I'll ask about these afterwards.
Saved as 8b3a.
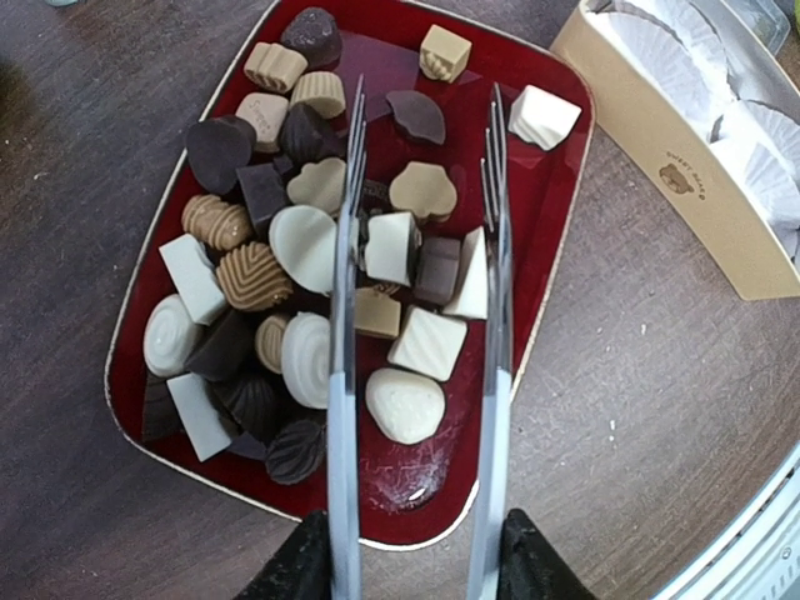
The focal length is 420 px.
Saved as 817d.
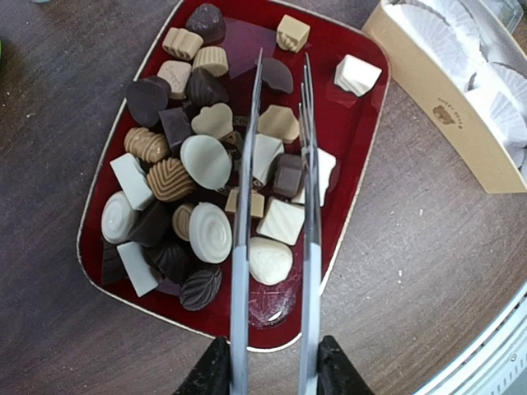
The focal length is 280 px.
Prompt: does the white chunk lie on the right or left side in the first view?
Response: left

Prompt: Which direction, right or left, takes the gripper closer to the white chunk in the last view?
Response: right

